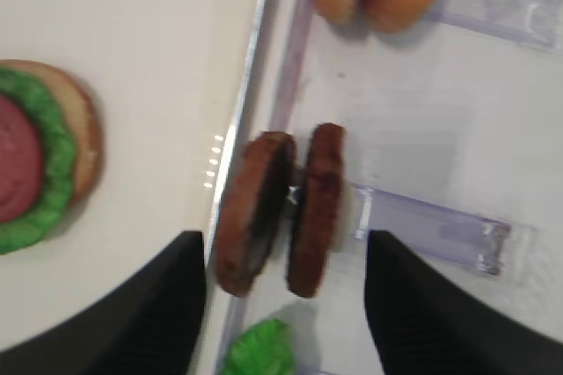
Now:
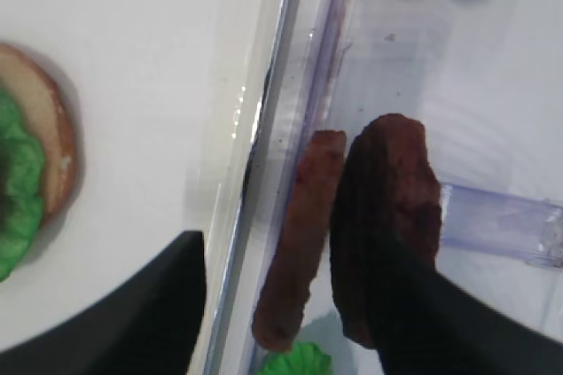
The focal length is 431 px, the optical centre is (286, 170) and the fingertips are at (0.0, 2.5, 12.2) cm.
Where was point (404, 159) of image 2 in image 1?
[321, 145]
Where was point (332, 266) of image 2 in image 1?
[291, 247]
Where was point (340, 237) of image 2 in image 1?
[301, 226]
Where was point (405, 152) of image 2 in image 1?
[323, 140]
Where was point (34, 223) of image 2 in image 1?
[65, 199]
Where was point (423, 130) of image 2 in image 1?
[341, 131]
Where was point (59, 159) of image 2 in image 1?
[87, 152]
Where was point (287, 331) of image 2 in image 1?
[237, 265]
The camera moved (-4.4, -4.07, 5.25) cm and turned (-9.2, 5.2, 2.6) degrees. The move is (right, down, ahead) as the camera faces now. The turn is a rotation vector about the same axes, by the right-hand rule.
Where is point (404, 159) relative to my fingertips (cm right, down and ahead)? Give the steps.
Same point in image 1: (321, 145)
Lens distortion: small
With the camera's turn undone = (321, 145) rotated by (9.2, -5.2, -2.6) degrees = (279, 74)
Disparity in x = 279 - 404 = -125 px
Pixels from centre = 279 - 286 = -7 px
Depth = (focal length × move right - pixels from centre × move ahead) / disparity = (431 × (-4.4) - (-7) × 5.25) / (-125) = (-1896.4 - (-36.75)) / (-125) = -1859.65 / (-125) = 14.9 cm
Right of the camera = (x - centre x) × depth / focal length = (404 - 286) × 14.9 / 431 = 4.1 cm
Down from the camera = (y - centre y) × depth / focal length = (159 - 170) × 14.9 / 431 = -0.4 cm
Offset = (right, down, depth) - fingertips = (4.1, -0.4, 14.9) - (0.0, 2.5, 12.2) = (4.1, -2.9, 2.7) cm
Would the fingertips close on that exact spot? no
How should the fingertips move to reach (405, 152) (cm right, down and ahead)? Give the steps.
Same point in image 1: (323, 140)
Lens distortion: small
With the camera's turn undone = (323, 140) rotated by (9.2, -5.2, -2.6) degrees = (281, 68)
Disparity in x = 281 - 405 = -124 px
Pixels from centre = 281 - 286 = -5 px
Depth = (focal length × move right - pixels from centre × move ahead) / disparity = (431 × (-4.4) - (-5) × 5.25) / (-124) = (-1896.4 - (-26.25)) / (-124) = -1870.15 / (-124) = 15.1 cm
Right of the camera = (x - centre x) × depth / focal length = (405 - 286) × 15.1 / 431 = 4.2 cm
Down from the camera = (y - centre y) × depth / focal length = (152 - 170) × 15.1 / 431 = -0.6 cm
Offset = (right, down, depth) - fingertips = (4.2, -0.6, 15.1) - (0.0, 2.5, 12.2) = (4.2, -3.1, 2.9) cm
Would the fingertips close on that exact spot? no
